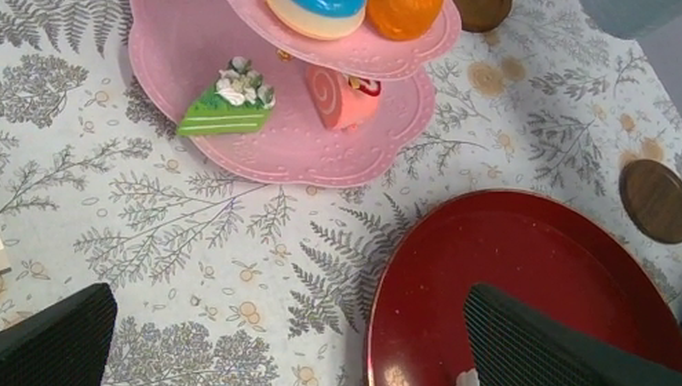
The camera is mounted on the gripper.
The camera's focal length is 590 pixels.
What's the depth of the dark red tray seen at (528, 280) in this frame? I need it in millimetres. about 505 mm
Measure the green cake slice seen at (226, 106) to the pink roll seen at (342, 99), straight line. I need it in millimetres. about 91 mm
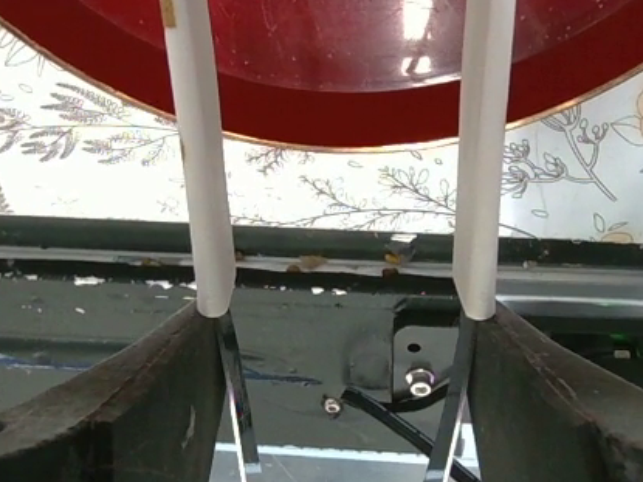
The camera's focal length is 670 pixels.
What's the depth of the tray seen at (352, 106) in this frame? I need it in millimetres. about 236 mm
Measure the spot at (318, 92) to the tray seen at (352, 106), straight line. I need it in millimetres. about 14 mm
